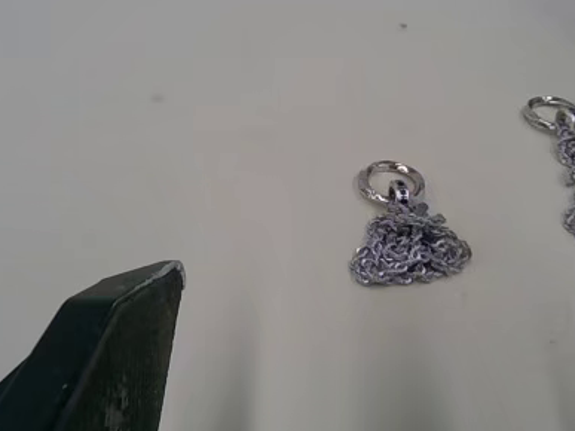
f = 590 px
camera to the point at (125, 336) distance pls
Reply in plain English.
Maybe 8cm.
Estimate how far from the lens the point at (406, 174) is. Reply in plain English.
It's 20cm away.
what's the real distance the point at (268, 357) to the point at (130, 306)
Reply in plain English.
Looks like 8cm.
Quick one: depth of the point at (268, 357)? Reply in plain English.
I'd estimate 16cm.
